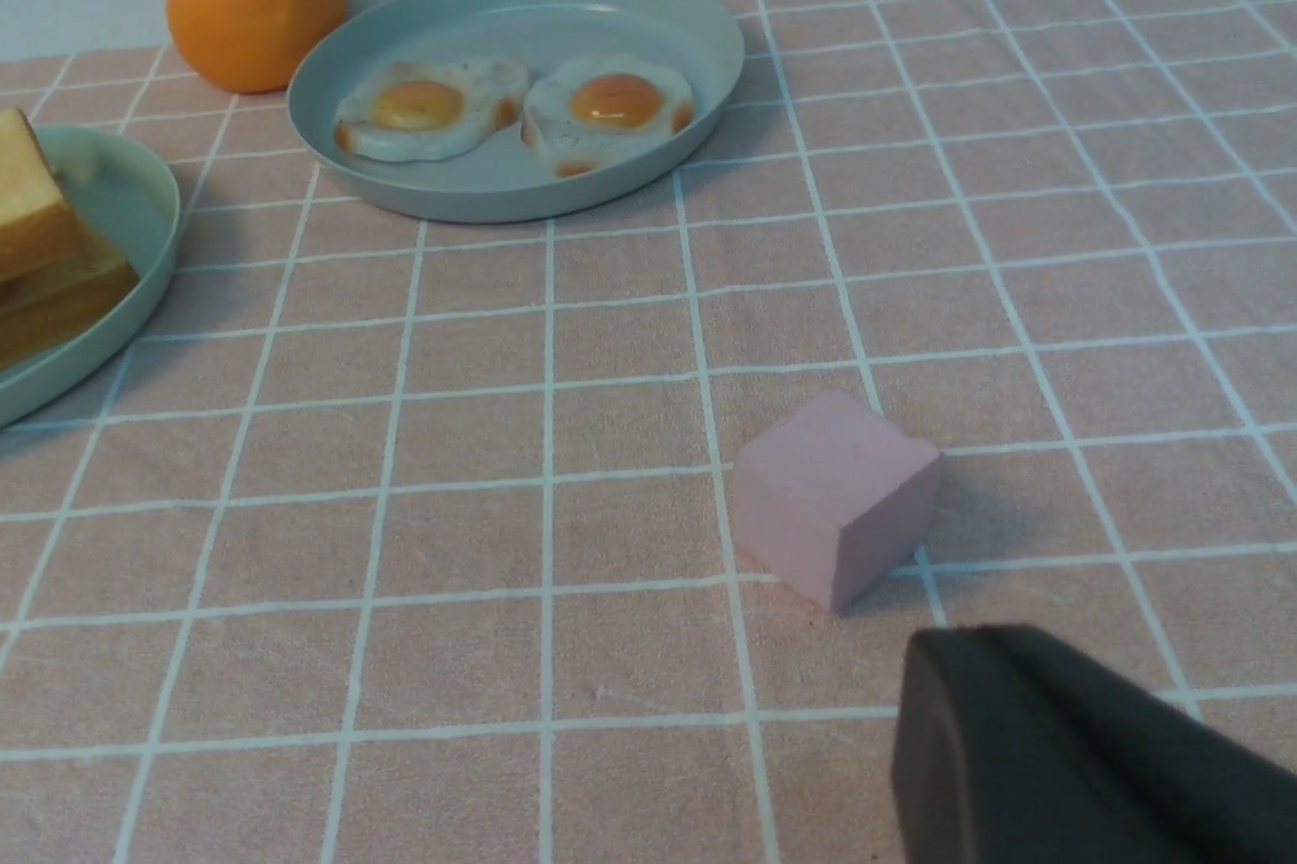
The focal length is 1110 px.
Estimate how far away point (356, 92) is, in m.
0.488
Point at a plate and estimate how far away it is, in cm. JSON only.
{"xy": [541, 21], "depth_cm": 52.0}
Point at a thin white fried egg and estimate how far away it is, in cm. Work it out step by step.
Location: (427, 111)
Endpoints: (336, 117), (520, 105)
Apparent size = √((520 - 336)² + (117 - 105)²) = 184 px
Real size ≈ 7.8 cm
Distance from the camera = focal length · real size / apparent size = 1110 · 7.8 / 184 = 47.1 cm
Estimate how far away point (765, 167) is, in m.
0.426
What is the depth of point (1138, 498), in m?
0.293
